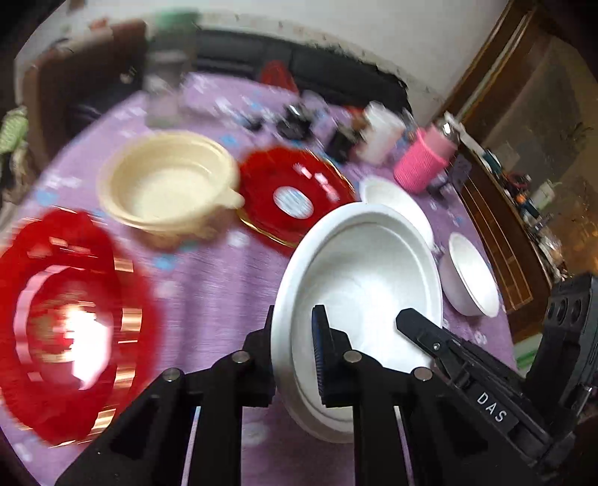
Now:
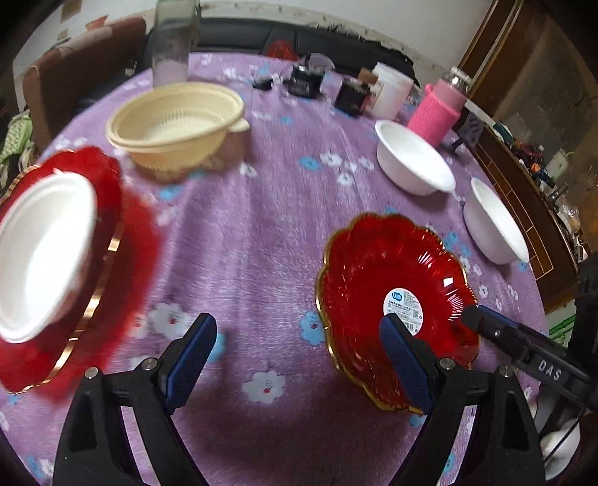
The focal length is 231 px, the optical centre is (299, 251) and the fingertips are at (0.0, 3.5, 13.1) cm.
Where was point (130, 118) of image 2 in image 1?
[122, 173]
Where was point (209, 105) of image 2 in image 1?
[201, 159]
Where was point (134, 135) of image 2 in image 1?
[127, 190]
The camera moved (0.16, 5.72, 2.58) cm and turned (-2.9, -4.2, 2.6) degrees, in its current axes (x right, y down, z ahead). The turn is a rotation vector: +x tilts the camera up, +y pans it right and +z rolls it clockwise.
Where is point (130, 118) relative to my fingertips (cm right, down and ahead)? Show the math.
Same point in image 1: (122, 173)
Lens distortion: too large to triangulate
Depth ≈ 16.8 cm
Right of the camera ≈ -18.5 cm
Down from the camera ≈ -14.6 cm
Offset = (right, down, depth) - fingertips = (-18.5, -14.6, 16.8) - (0.0, 3.5, 13.1) = (-18.5, -18.1, 3.7) cm
Between the fingers? no
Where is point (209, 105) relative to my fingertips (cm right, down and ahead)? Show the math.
Same point in image 1: (201, 159)
Lens distortion: too large to triangulate
Depth ≈ 21.8 cm
Right of the camera ≈ -10.6 cm
Down from the camera ≈ -17.3 cm
Offset = (right, down, depth) - fingertips = (-10.6, -17.3, 21.8) - (0.0, 3.5, 13.1) = (-10.6, -20.8, 8.7) cm
Between the fingers? no
